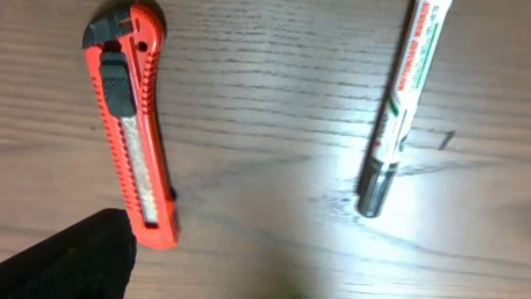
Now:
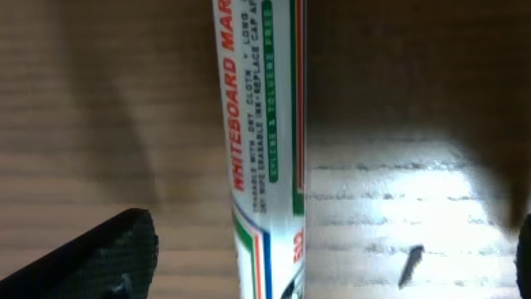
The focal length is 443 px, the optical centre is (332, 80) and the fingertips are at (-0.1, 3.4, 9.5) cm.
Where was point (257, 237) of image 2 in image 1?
[402, 111]
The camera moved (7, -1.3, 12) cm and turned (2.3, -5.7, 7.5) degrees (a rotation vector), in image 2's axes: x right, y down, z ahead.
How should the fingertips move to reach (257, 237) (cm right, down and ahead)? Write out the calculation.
Same point in image 1: (402, 111)
Lens distortion: small
Corrected for the turn = (402, 111) rotated by (-2.3, 5.7, -7.5) degrees = (453, 117)
Parallax in x = 453 - 257 = 196 px
Pixels from centre = 453 - 332 = 121 px
Depth = (focal length × move right - pixels from centre × move ahead) / parallax = (443 × 7 - 121 × 12) / 196 = (3101 - 1452) / 196 = 1649 / 196 = 8.4 cm
Right of the camera = (x - centre x) × depth / focal length = (257 - 332) × 8.4 / 443 = -1.4 cm
Down from the camera = (y - centre y) × depth / focal length = (237 - 80) × 8.4 / 443 = 3.0 cm
From the fingertips = (right, down, depth) - fingertips = (-1.4, 3.0, 8.4) - (-0.1, 3.4, 9.5) = (-1.3, -0.4, -1.1) cm
Between the fingers? yes
